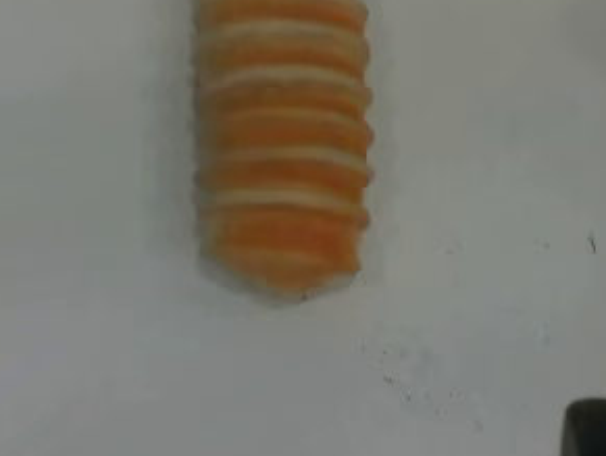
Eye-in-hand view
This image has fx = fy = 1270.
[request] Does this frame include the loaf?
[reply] Yes.
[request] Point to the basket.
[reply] Not in view.
